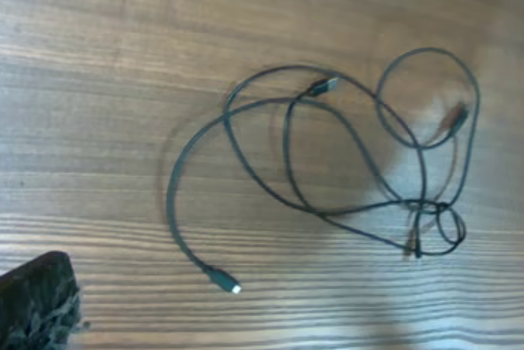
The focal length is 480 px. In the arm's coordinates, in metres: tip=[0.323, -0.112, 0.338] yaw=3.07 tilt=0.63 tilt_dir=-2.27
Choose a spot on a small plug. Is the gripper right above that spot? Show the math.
Small plug: at (221, 279)
Where the gripper would land: (151, 163)
Error right in the picture ≈ 0.063 m
Error up in the picture ≈ -0.106 m
Picture right, in the arm's axes = (cos(yaw), sin(yaw)) = (cos(3.07), sin(3.07)) = (-0.997, 0.072)
Picture up, in the arm's axes = (-sin(yaw), cos(yaw)) = (-0.072, -0.997)
Move = error right × picture right + error up × picture up = 0.063 × (-0.997, 0.072) + (-0.106) × (-0.072, -0.997) = (-0.055, 0.110) m
Goal = tip + move = (0.323, -0.112) + (-0.055, 0.110) = (0.268, -0.002) m
Distance to move = √((-0.055)² + 0.110²) = 0.123 m
Lined up (within 0.02 m)? 0.123 ≥ 0.02, so no
